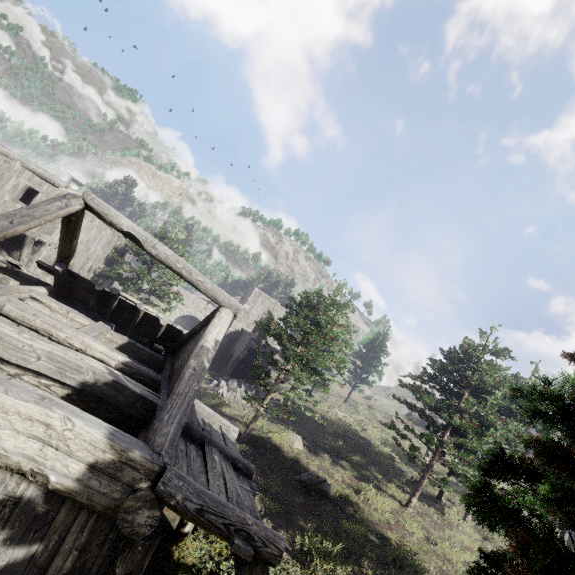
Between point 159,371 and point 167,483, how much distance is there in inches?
261

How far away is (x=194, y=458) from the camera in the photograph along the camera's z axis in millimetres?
5963

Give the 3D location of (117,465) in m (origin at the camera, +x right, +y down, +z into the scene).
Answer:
(-2.31, 2.44, 4.37)

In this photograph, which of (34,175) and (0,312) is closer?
(0,312)

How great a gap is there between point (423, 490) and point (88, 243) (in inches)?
1107

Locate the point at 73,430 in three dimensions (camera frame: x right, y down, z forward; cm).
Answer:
(-282, 190, 427)

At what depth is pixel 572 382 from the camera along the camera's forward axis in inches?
99.2

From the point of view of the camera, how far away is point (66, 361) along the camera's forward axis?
618cm

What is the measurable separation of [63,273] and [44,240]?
984cm

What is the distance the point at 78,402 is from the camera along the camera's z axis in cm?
634

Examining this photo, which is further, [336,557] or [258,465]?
[258,465]

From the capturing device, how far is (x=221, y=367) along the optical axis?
32.0 meters

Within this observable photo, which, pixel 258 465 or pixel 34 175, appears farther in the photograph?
pixel 34 175

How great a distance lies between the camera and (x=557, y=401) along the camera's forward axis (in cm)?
273

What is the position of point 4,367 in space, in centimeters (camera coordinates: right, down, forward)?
(-517, 148, 600)

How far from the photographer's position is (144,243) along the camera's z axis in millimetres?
8822

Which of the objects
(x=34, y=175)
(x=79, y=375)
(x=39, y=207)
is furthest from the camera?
(x=34, y=175)

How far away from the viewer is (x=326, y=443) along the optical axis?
22307 mm

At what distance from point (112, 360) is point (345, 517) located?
40.5 feet

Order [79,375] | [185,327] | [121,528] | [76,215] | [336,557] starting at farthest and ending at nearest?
[185,327] → [336,557] → [76,215] → [79,375] → [121,528]

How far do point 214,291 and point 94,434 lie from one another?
5.22 metres

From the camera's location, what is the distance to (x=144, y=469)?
4.47 meters

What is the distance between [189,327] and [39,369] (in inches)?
1839
